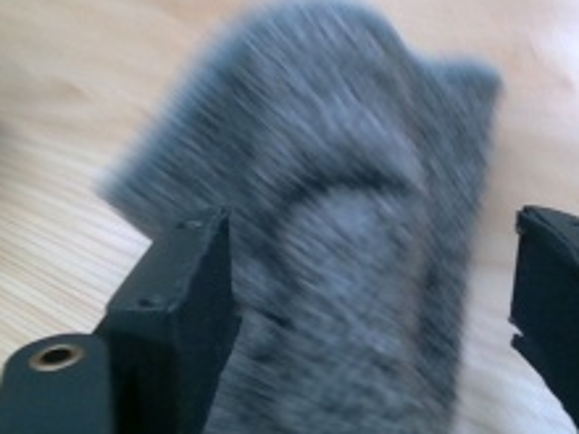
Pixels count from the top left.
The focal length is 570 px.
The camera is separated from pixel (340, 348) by 0.11 meters.
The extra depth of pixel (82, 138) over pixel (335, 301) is 0.09 meters.
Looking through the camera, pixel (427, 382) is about 0.13 meters away.
